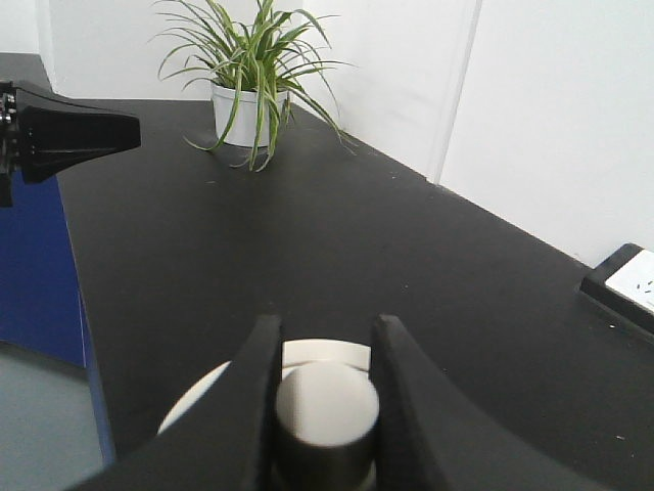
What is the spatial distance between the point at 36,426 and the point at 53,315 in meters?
0.281

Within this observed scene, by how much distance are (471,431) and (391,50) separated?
1.230m

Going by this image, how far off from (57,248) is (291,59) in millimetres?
760

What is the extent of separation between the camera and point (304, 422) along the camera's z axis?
9.3 cm

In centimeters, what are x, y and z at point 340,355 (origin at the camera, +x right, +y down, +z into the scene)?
(0.5, 4.0, 16.5)

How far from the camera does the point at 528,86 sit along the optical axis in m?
0.885

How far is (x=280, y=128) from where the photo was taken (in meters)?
1.347

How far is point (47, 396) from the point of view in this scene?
137.0 centimetres

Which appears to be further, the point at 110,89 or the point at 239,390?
the point at 110,89

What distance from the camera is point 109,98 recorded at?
4.509 ft

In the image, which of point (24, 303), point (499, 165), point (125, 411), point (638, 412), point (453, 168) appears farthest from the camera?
point (24, 303)

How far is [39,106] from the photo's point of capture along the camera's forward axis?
0.292m

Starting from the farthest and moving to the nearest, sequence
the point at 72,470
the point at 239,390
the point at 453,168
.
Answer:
the point at 72,470 → the point at 453,168 → the point at 239,390

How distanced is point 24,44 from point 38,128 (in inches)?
69.98

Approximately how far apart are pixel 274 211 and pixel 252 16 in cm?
85.0

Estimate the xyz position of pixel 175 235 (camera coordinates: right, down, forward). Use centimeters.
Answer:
(-22.2, 0.6, 74.6)

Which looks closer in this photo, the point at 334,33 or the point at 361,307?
the point at 361,307

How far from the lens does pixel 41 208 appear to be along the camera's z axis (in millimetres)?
1141

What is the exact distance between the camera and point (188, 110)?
4.527 feet

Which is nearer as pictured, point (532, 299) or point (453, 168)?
point (532, 299)

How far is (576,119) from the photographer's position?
0.814m

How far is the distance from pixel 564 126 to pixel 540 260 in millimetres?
226

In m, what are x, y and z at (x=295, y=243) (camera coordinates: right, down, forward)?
(-0.045, 0.019, 0.771)
